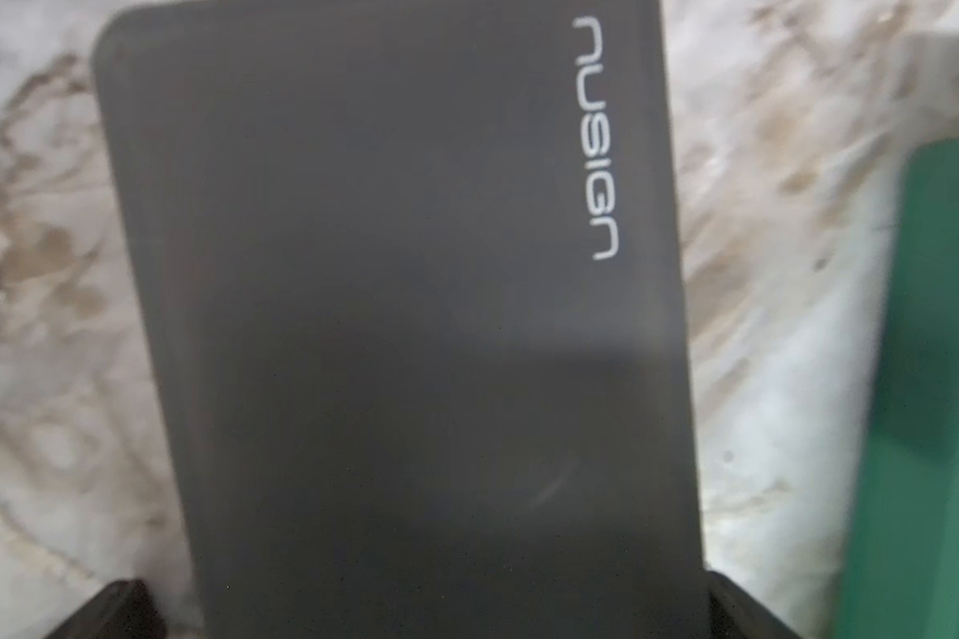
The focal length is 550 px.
Q: Shift the hand to face the matte black case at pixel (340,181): how much over and up or down? Give it in millimeters. Format: JSON Use signs: + is right and up.
A: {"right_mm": -10, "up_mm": 68}
Q: Forward distance along the gripper's pointing direction, fingertips to the matte black case? Give it in millimeters. Format: JSON
A: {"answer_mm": 6}
